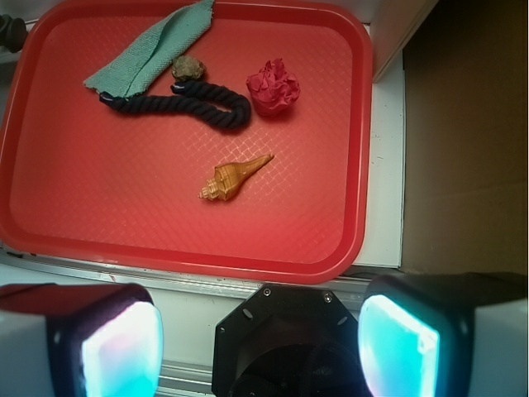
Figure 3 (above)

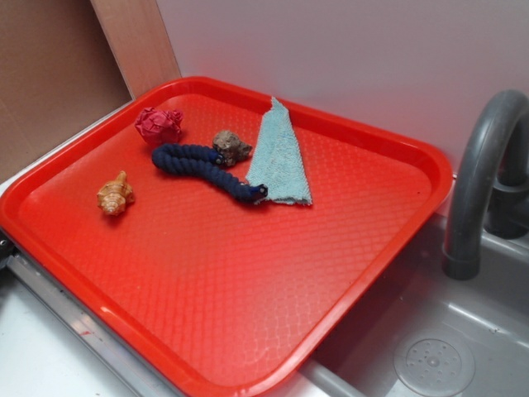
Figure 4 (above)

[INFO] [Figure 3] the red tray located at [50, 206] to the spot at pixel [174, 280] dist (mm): 169
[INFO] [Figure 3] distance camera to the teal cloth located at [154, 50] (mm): 304
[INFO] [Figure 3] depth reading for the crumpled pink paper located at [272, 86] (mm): 259
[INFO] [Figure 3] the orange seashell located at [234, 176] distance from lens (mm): 273
